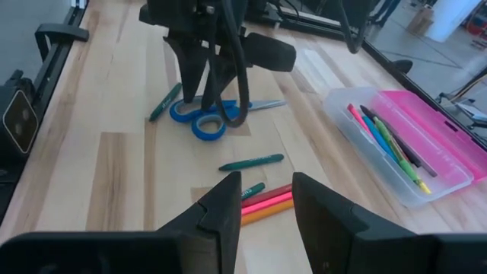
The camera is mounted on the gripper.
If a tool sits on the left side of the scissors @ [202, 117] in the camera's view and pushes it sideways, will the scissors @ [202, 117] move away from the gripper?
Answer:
no
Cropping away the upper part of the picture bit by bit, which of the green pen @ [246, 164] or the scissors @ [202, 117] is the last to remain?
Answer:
the green pen
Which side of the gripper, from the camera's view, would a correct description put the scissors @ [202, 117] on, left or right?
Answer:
left
